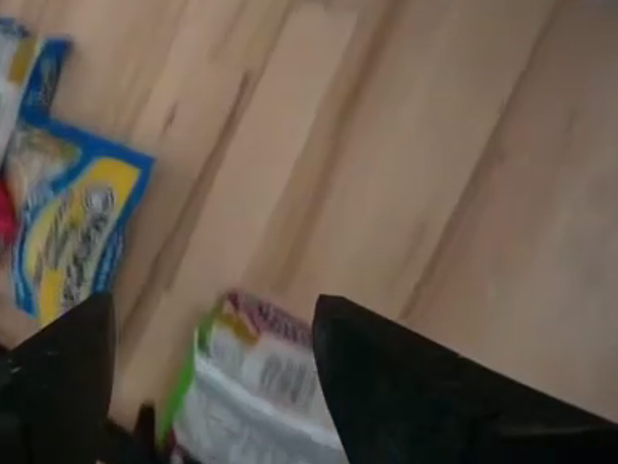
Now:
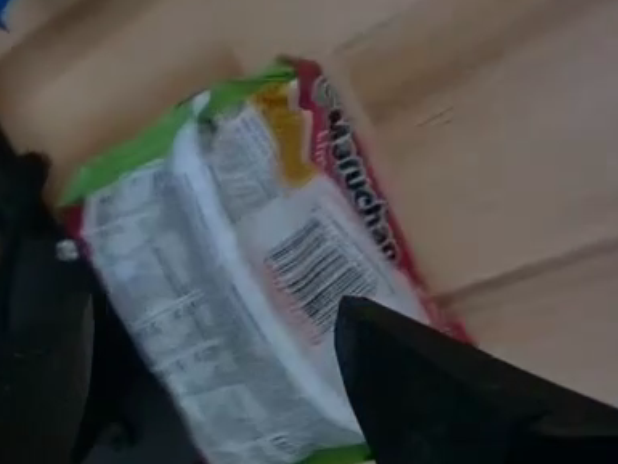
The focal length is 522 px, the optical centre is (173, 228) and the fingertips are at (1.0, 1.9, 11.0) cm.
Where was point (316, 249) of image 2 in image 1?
[278, 367]
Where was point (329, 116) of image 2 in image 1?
[252, 307]
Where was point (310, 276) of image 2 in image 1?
[284, 382]
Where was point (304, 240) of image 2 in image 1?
[270, 366]
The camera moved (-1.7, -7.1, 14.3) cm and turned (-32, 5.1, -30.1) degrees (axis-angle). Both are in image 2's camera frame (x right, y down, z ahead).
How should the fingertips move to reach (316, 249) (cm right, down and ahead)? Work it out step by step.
In image 1: (278, 367)
Lens distortion: small
Without the rotation = (278, 367) rotated by (32, -5.1, 30.1) degrees = (224, 103)
Shift in y = 103 − 249 = -146 px
Pixels from centre = 103 − 228 = -125 px
Depth = (focal length × move down − pixels from centre × move ahead) / shift = (522 × (-7.1) − (-125) × 14.3) / (-146) = (-3706.2 − (-1787.5)) / (-146) = -1918.7 / (-146) = 13.1 cm
Right of the camera = (x − centre x) × depth / focal length = (316 − 173) × 13.1 / 522 = 3.6 cm
Down from the camera = (y − centre y) × depth / focal length = (249 − 228) × 13.1 / 522 = 0.5 cm
Offset = (right, down, depth) − fingertips = (3.6, 0.5, 13.1) − (1.0, 1.9, 11.0) = (2.6, -1.4, 2.1) cm
Between the fingers? no
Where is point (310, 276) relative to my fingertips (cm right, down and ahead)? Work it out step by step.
In image 1: (284, 382)
Lens distortion: small
Without the rotation = (284, 382) rotated by (32, -5.1, 30.1) degrees = (221, 118)
Shift in y = 118 − 276 = -158 px
Pixels from centre = 118 − 228 = -110 px
Depth = (focal length × move down − pixels from centre × move ahead) / shift = (522 × (-7.1) − (-110) × 14.3) / (-158) = (-3706.2 − (-1573)) / (-158) = -2133.2 / (-158) = 13.5 cm
Right of the camera = (x − centre x) × depth / focal length = (310 − 173) × 13.5 / 522 = 3.5 cm
Down from the camera = (y − centre y) × depth / focal length = (276 − 228) × 13.5 / 522 = 1.2 cm
Offset = (right, down, depth) − fingertips = (3.5, 1.2, 13.5) − (1.0, 1.9, 11.0) = (2.5, -0.7, 2.5) cm
Between the fingers? no
